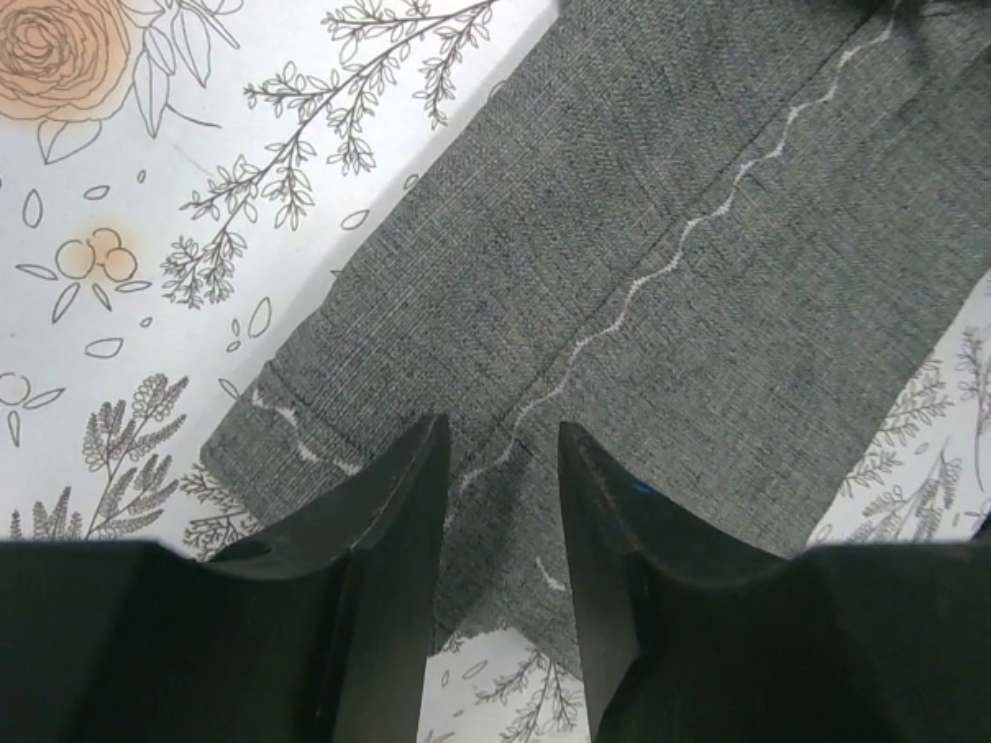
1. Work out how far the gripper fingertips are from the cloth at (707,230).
8.5cm
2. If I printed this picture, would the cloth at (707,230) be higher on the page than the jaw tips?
yes
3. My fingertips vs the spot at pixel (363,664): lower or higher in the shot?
higher
